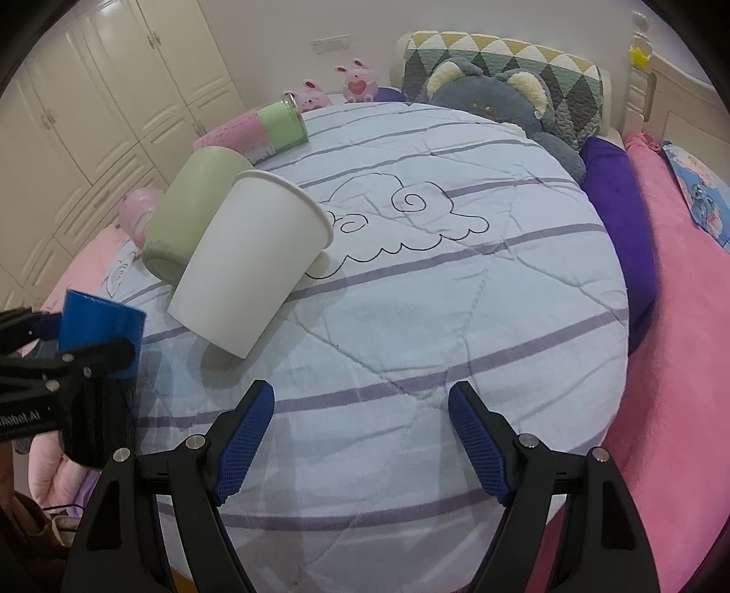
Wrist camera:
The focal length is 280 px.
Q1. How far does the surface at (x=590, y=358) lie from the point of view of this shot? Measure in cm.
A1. approximately 11 cm

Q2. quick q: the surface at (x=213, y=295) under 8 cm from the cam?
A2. no

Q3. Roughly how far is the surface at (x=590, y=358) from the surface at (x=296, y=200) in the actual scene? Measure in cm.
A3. approximately 17 cm

